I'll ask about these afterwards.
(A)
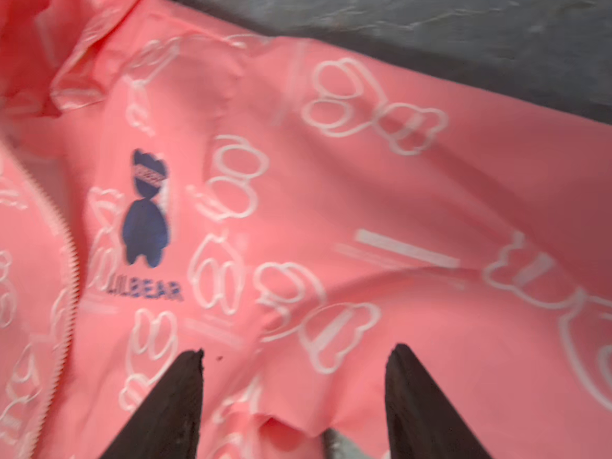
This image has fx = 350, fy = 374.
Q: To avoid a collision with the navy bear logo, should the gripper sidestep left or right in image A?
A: Right.
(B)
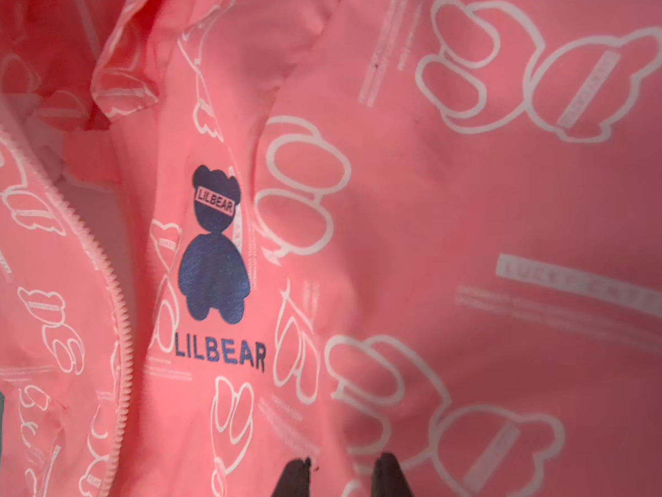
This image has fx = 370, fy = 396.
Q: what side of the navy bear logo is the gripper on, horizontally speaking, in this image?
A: Right.
